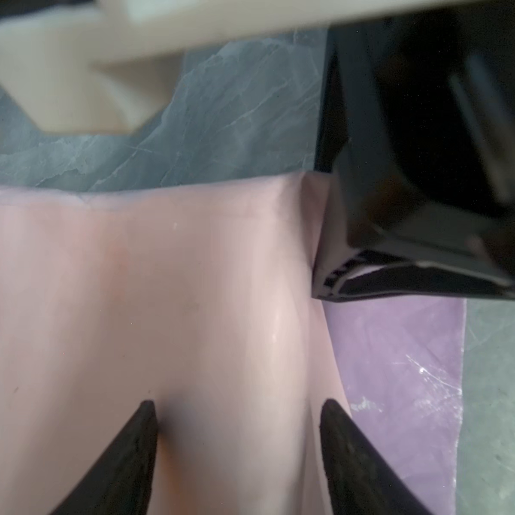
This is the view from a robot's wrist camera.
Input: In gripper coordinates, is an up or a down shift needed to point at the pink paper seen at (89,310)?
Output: up
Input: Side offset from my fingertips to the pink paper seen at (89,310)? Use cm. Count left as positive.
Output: 5.6
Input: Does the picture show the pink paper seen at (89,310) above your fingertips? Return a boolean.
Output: True
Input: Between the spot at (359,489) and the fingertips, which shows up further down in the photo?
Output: The spot at (359,489)
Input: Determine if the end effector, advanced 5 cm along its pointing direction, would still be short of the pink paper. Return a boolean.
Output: False
